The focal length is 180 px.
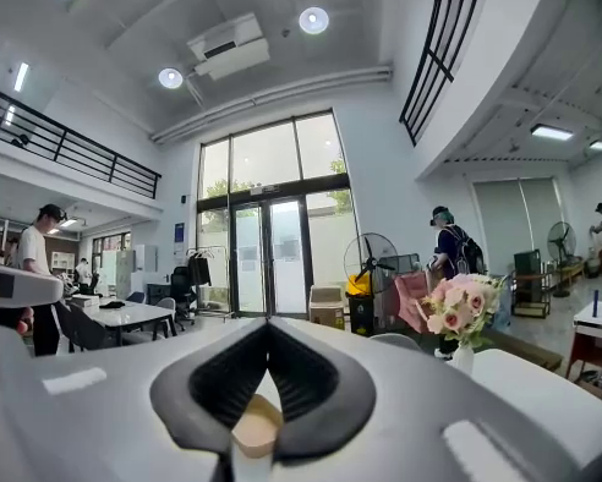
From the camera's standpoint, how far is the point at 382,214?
3120 mm

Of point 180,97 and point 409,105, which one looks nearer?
point 409,105

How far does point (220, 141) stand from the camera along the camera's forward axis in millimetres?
4126

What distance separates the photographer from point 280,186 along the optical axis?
12.140 feet

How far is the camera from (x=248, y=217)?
380.1cm

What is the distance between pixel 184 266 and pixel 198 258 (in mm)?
338

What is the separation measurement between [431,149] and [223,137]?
4.528 metres

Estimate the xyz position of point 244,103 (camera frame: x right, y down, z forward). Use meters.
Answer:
(-1.202, -3.155, 3.430)

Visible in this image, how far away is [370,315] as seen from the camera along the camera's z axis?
2697mm

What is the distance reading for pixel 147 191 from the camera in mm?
3591

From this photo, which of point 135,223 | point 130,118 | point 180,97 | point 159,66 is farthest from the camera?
point 135,223

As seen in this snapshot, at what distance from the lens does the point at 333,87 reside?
331.4cm

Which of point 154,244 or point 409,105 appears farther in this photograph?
point 154,244

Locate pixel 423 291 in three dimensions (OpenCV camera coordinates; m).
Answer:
(1.639, 0.679, 2.282)

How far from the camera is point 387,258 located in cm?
257.1

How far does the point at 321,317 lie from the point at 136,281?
159.09 inches

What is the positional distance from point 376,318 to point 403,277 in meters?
0.753

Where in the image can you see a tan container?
[257,427]
